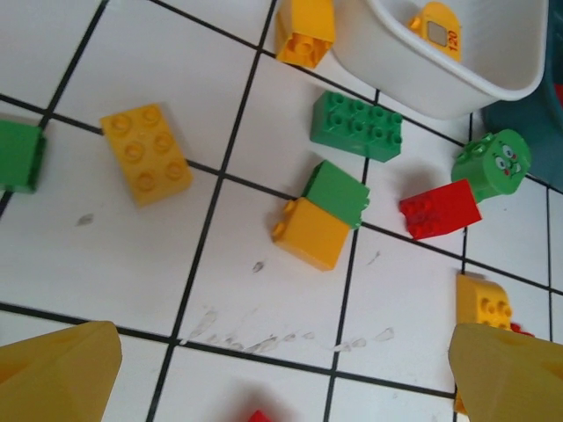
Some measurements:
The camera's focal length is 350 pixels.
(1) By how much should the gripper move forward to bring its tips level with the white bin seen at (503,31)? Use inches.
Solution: 10.7 in
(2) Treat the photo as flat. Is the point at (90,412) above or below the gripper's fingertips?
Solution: below
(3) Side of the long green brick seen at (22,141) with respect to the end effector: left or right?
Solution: left
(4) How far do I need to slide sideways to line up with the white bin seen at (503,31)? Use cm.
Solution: right 19.2 cm
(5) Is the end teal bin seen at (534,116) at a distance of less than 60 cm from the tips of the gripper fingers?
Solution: yep
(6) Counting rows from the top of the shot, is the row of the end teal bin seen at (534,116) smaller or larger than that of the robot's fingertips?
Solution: smaller
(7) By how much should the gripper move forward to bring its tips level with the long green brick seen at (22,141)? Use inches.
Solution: 3.8 in
